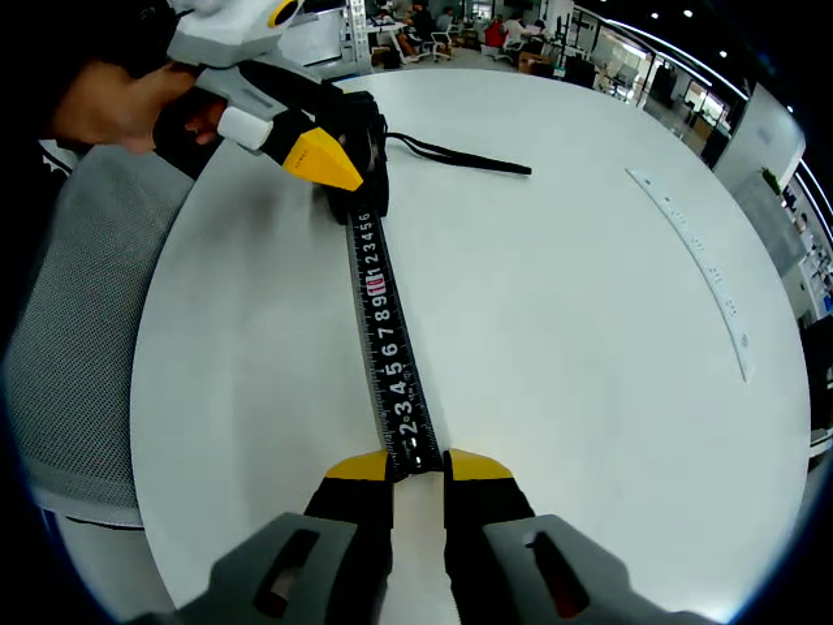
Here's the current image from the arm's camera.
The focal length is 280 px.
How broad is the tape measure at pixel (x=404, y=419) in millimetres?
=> I'd estimate 22 mm.
